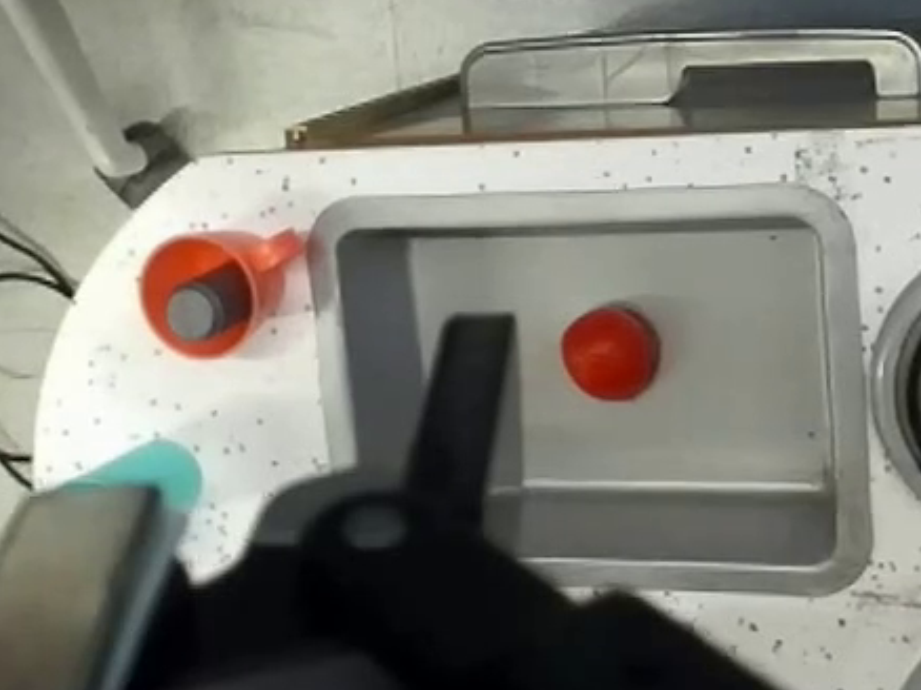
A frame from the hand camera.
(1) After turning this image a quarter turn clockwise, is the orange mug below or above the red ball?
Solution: above
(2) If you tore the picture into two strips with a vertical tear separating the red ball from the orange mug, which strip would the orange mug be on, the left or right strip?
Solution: left
